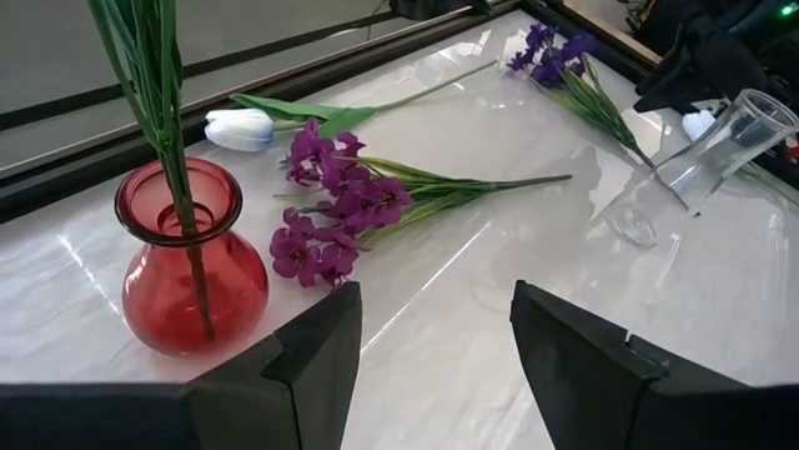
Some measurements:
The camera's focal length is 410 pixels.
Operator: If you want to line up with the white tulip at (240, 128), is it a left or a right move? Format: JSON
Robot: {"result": "left"}
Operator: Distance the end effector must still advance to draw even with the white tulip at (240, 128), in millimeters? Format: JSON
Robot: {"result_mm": 197}
